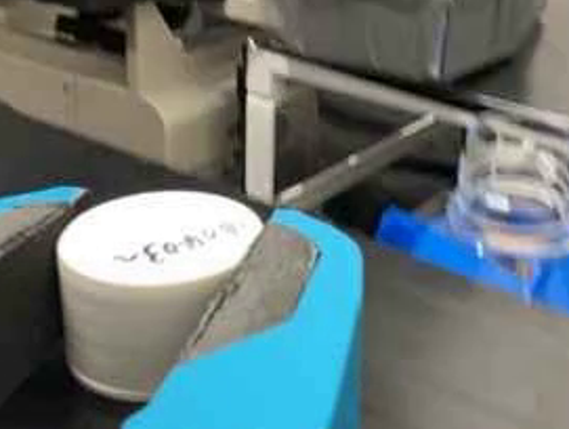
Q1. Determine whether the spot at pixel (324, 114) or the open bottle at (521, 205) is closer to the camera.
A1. the open bottle at (521, 205)

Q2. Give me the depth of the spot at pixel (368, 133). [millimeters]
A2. 528 mm

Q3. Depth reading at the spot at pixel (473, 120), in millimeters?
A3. 352 mm

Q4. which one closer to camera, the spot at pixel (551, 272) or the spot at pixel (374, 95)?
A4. the spot at pixel (551, 272)

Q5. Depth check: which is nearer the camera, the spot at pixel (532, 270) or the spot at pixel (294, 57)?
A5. the spot at pixel (532, 270)

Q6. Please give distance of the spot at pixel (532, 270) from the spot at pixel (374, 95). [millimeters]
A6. 151 mm

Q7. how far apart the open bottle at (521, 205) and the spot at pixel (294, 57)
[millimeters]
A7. 171 mm

